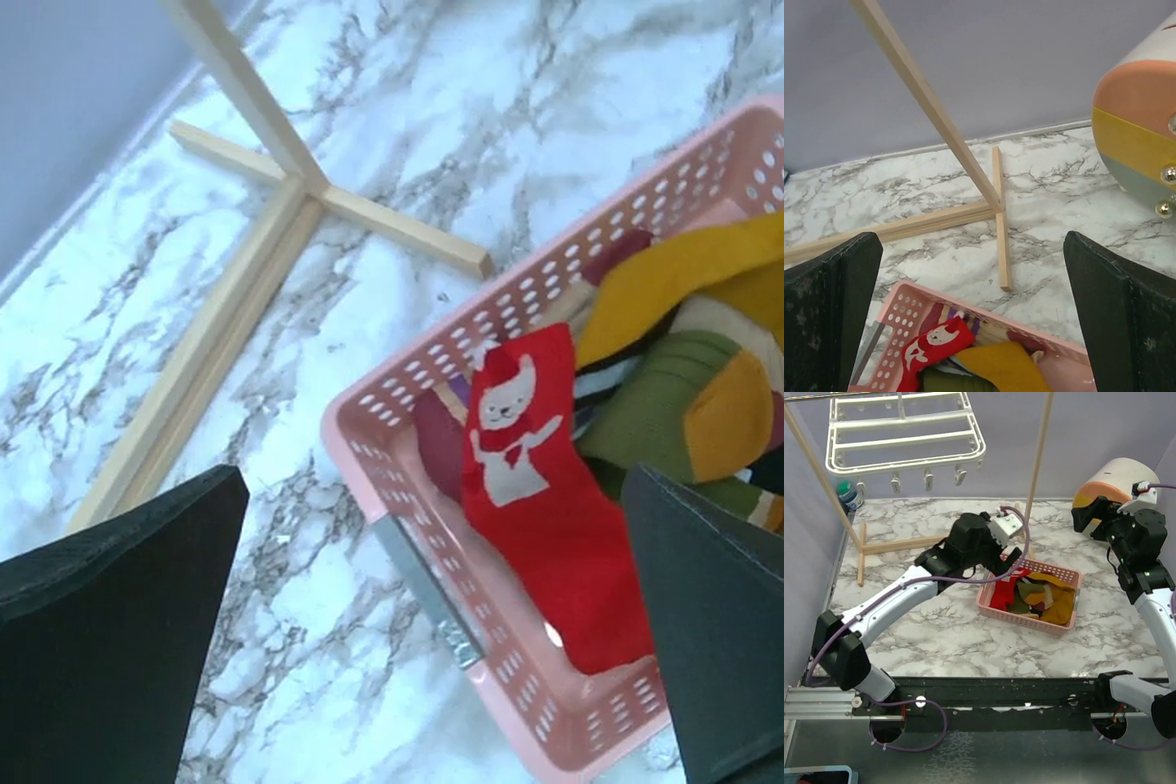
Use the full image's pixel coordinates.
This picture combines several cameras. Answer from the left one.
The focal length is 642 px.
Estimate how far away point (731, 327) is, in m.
0.330
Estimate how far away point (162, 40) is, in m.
0.488
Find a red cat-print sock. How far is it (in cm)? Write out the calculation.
Position in the image: (547, 523)
Endpoints: (495, 348), (591, 676)
Span in pixels = sqrt((591 - 495)^2 + (676 - 348)^2) = 342 px
True span ≈ 18.3 cm
Depth = focal length * true span / span in pixels = 642 * 18.3 / 342 = 34.4 cm
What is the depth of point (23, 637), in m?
0.074
